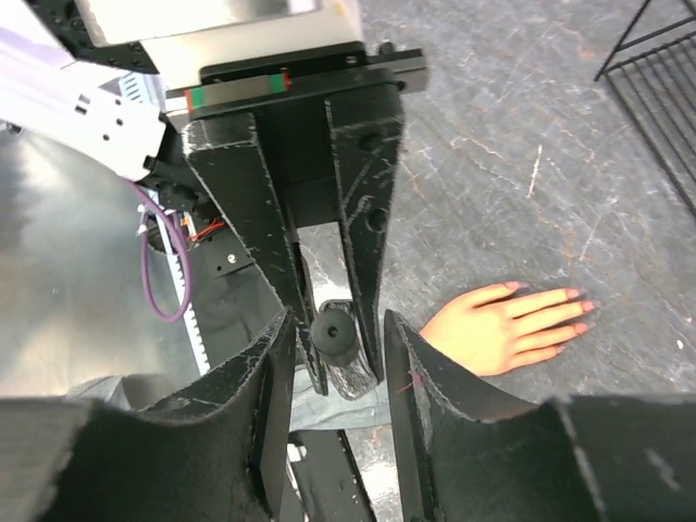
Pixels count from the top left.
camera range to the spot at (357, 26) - 12.3 cm
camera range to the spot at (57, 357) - 52.4 cm
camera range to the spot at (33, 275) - 55.9 cm
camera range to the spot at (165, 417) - 6.4 cm
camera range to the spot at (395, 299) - 48.0 cm
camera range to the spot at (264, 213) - 14.2 cm
